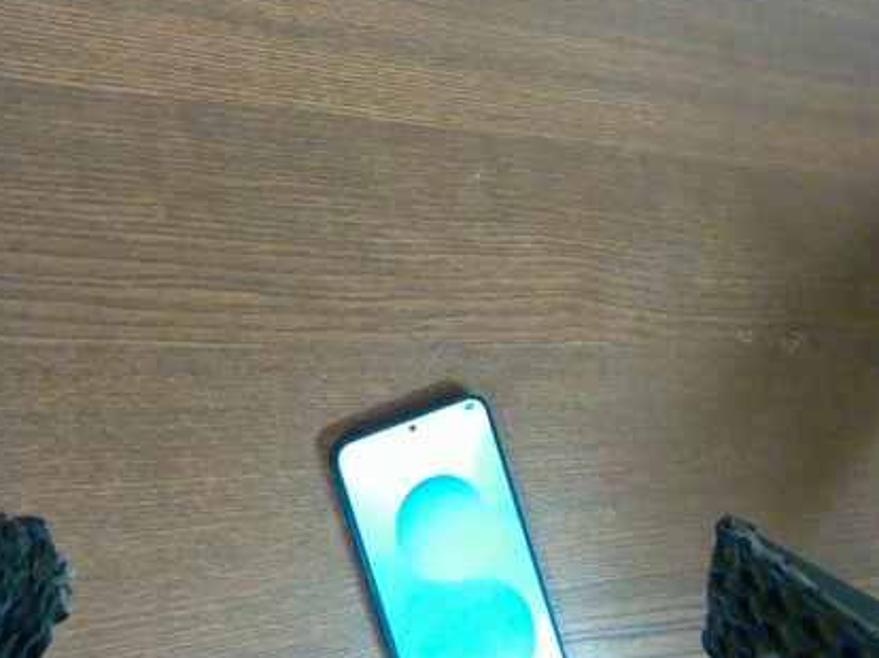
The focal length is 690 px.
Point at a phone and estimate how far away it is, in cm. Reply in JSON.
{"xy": [434, 516], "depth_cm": 29.7}
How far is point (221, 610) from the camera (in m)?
0.270
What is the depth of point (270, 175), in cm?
30.1
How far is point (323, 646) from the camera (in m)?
0.283
